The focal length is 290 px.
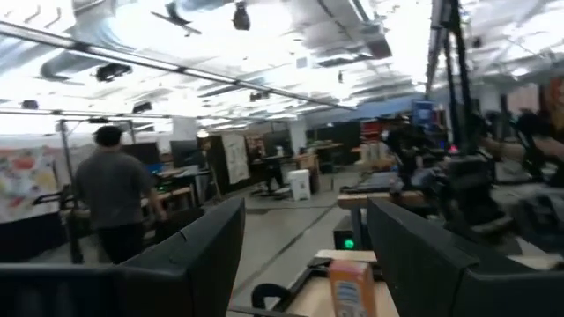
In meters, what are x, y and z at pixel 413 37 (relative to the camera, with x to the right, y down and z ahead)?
(2.391, -2.273, 5.213)

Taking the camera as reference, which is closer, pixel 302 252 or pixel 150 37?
pixel 302 252

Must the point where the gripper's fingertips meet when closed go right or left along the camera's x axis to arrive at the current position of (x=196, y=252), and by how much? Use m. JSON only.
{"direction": "left", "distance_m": 0.030}

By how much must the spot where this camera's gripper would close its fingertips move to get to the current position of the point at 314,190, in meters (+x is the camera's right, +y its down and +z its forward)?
(0.652, 0.631, 6.139)

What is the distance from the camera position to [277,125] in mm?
6338

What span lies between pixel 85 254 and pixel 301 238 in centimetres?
249.5

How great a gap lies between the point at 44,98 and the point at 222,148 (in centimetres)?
295.7

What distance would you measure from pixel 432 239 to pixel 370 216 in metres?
0.033

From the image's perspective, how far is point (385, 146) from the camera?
2.173 metres

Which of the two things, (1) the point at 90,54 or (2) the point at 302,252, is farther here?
(1) the point at 90,54

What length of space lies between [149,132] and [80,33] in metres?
2.266

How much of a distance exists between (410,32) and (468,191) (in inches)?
215.60

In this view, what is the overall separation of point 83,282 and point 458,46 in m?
2.051

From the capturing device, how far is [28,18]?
317.4 centimetres

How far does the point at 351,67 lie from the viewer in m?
6.115

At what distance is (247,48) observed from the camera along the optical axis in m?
4.860

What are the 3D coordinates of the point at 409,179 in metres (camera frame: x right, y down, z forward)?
(0.799, 0.117, 1.812)

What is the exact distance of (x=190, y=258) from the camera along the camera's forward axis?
0.203ft

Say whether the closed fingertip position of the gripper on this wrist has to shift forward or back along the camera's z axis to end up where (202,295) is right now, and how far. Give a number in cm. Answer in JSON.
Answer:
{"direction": "back", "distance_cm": 4.4}

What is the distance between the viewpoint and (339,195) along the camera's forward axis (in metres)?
1.893

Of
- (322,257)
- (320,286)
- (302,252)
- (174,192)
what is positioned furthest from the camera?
(174,192)

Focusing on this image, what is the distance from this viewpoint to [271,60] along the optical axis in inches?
212.87

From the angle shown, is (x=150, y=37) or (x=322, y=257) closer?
(x=322, y=257)

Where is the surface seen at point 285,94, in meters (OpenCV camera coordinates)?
(0.047, -1.433, 6.186)

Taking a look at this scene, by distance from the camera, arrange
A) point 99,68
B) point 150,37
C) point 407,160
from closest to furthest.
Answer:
point 407,160 < point 150,37 < point 99,68

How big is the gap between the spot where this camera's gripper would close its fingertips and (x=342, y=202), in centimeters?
176.6

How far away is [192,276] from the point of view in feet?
0.198
